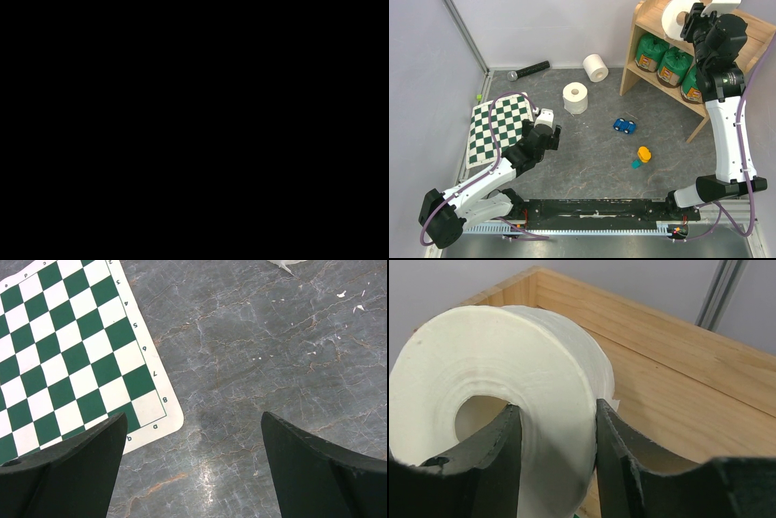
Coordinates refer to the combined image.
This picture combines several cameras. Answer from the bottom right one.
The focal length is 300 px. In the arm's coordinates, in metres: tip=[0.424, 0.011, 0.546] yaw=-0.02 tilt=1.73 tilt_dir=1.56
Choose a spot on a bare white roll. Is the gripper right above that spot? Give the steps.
Bare white roll: pixel (480, 363)
Where the gripper would land: (559, 404)
Offset right in the image ≈ -0.035 m
Offset up in the image ≈ -0.001 m
Image right, in the arm's axes = (cos(yaw), sin(yaw)) = (cos(-0.02), sin(-0.02)) = (1.000, -0.020)
Image up, in the arm's axes = (-sin(yaw), cos(yaw)) = (0.020, 1.000)
Move = offset right × image right + offset up × image up = -0.035 × (1.000, -0.020) + (-0.001) × (0.020, 1.000) = (-0.035, 0.000) m
New position = tip + move = (0.424, 0.011) + (-0.035, 0.000) = (0.389, 0.011) m
Distance to move = √((-0.035)² + 0.000²) = 0.035 m
Lined up (within 0.02 m)? 0.035 ≥ 0.02, so no
